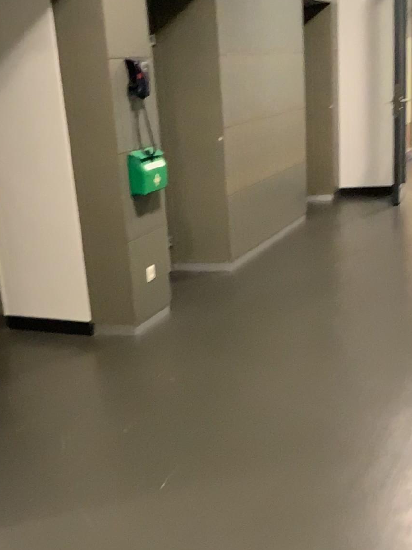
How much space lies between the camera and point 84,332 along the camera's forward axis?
4.70 m

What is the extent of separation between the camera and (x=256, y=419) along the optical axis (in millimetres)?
3413

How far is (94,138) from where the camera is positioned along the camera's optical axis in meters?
4.41

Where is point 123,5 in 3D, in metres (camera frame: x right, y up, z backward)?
(-0.47, 1.53, -4.44)

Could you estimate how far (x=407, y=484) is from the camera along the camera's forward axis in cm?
278

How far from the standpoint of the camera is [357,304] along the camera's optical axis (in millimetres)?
5028

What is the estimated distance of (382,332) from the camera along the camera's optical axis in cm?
446

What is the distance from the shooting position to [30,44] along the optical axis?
4.36 meters

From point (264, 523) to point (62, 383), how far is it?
172cm

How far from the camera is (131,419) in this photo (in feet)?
11.5

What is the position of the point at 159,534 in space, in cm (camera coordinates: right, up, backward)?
(-16, -88, -254)

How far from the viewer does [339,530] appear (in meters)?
2.51

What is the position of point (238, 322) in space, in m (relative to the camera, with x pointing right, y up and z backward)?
(0.20, -0.30, -4.80)

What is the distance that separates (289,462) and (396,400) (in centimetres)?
77
